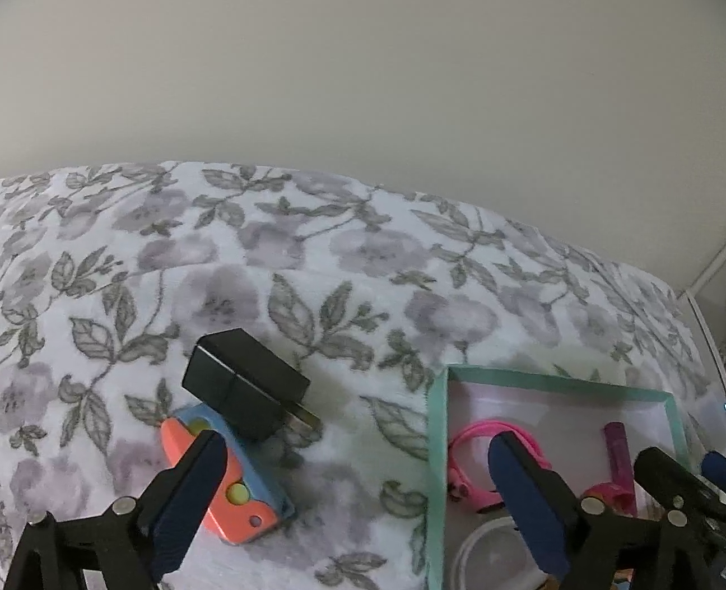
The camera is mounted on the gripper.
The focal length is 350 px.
Of the orange-blue case @ (245,506) and the bedspread @ (76,269), the camera is farther from the bedspread.
The distance separating the black charger @ (245,383) and the surface at (354,354) is roughly 0.082 metres.
The box @ (438,459) sits 0.150 metres from the camera.
The 3D distance between the surface at (305,191) and the box @ (438,459) comes to 0.256 metres.
